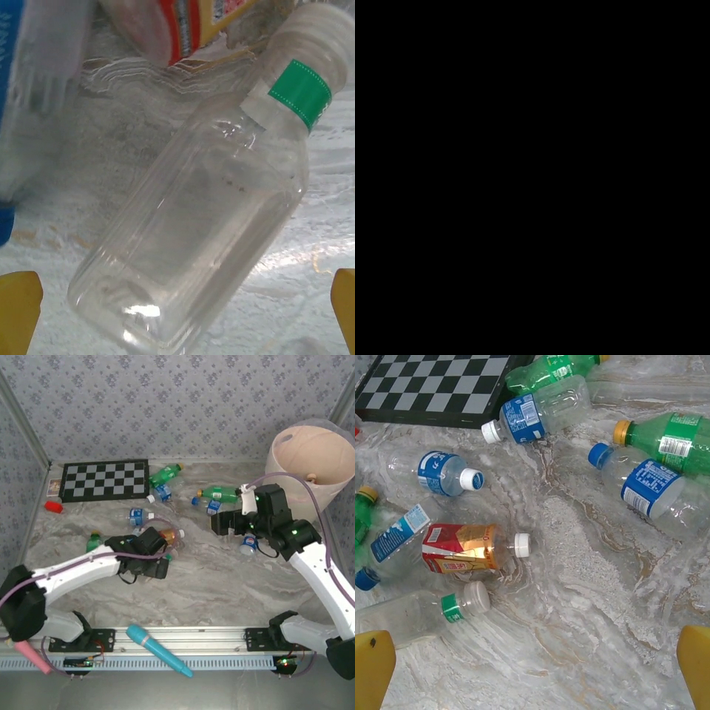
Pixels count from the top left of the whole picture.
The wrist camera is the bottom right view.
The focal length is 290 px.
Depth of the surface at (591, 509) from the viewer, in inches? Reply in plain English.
Measured from the camera, the surface at (591, 509) is 14.9in away.
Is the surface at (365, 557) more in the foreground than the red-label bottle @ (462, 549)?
No
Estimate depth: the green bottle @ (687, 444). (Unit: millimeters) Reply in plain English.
Seen from the camera, the green bottle @ (687, 444) lies at a depth of 311mm.
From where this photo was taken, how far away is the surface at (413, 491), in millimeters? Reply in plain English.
The depth of the surface at (413, 491) is 493mm.
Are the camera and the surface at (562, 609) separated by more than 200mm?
Yes
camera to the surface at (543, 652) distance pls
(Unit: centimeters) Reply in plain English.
From where the picture was taken, the surface at (543, 652) is about 33.0cm away.
